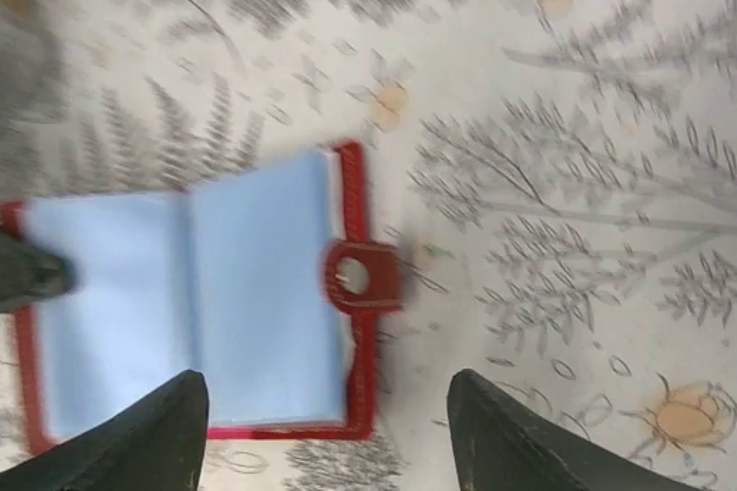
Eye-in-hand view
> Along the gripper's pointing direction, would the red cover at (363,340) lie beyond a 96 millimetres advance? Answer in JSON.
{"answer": false}
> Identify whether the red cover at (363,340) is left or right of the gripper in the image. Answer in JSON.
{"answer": "right"}
